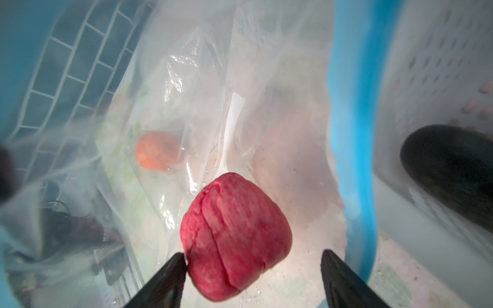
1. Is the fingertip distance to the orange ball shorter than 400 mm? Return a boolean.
True
